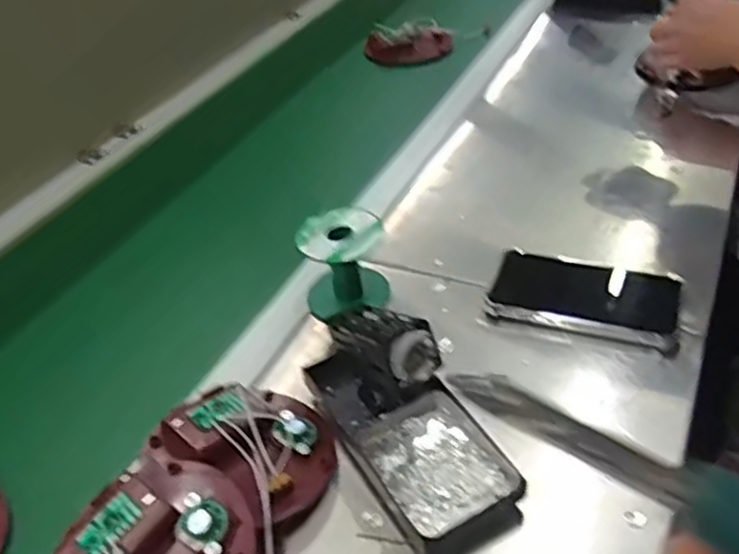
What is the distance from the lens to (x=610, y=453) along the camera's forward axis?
0.280 metres

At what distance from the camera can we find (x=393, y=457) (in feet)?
1.544

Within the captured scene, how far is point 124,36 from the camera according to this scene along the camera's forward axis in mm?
1287

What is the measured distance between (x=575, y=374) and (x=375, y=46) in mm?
640

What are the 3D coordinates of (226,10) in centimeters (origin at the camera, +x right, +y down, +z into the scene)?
(-24.3, -45.4, 124.8)

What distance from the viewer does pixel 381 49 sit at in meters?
1.006

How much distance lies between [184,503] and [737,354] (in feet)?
2.844

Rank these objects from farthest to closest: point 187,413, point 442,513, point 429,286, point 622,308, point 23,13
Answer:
point 23,13 → point 429,286 → point 622,308 → point 187,413 → point 442,513

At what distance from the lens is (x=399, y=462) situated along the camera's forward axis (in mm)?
467

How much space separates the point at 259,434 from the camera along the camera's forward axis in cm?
46.8

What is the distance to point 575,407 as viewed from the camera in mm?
522

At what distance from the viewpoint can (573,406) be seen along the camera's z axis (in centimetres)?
52.2

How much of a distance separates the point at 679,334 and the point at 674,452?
0.098 metres

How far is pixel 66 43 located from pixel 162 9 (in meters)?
0.189

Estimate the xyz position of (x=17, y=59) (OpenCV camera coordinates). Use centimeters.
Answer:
(-60.5, -37.4, 127.7)

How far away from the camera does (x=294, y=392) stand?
547mm

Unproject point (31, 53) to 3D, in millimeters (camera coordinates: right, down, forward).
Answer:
(-582, -386, 1276)

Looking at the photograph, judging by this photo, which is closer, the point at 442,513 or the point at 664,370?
the point at 442,513

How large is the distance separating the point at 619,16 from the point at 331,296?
0.753 meters

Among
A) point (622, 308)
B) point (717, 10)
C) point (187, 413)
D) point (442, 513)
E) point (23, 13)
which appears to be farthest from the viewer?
point (23, 13)

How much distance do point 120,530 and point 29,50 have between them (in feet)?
3.618

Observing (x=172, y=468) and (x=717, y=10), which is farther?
(x=717, y=10)
